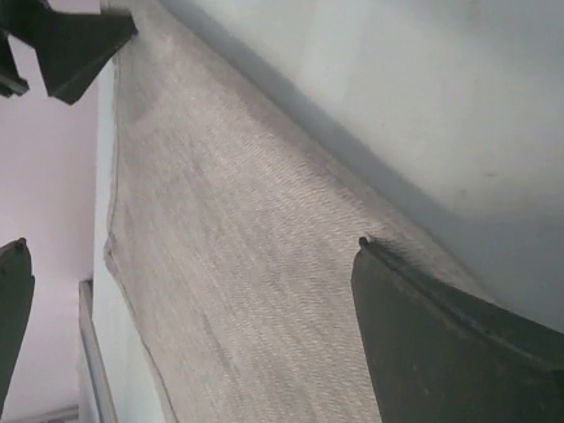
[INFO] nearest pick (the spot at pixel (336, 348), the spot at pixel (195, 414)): spot at pixel (336, 348)
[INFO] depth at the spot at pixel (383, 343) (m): 0.129
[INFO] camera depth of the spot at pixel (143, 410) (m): 0.443
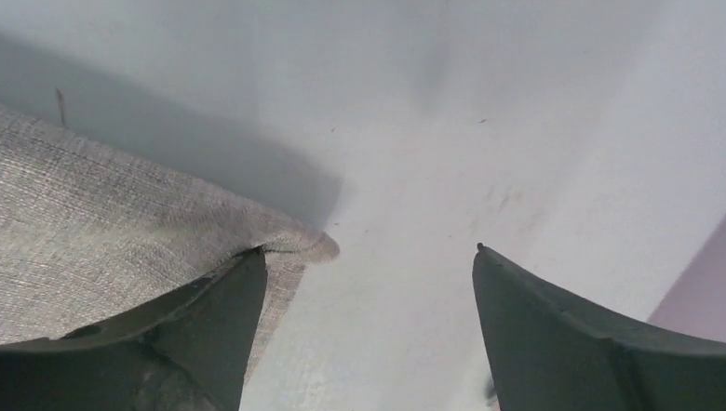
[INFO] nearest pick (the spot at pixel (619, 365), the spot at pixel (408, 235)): spot at pixel (619, 365)
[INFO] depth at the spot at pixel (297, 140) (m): 0.145
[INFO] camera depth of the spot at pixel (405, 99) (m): 0.154
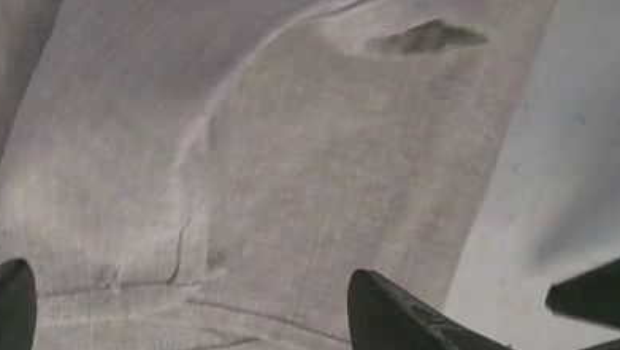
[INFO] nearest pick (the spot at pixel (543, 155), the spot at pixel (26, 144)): spot at pixel (26, 144)
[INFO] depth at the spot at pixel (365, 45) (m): 0.259
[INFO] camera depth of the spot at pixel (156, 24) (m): 0.206
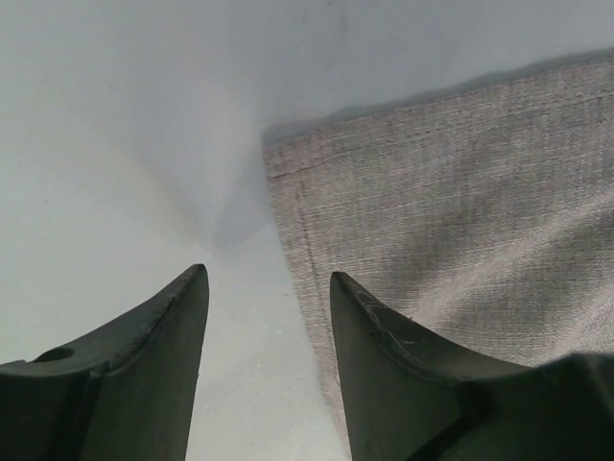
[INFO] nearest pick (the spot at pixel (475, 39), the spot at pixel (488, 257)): spot at pixel (475, 39)
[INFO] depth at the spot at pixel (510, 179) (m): 0.144
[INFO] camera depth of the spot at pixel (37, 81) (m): 0.117
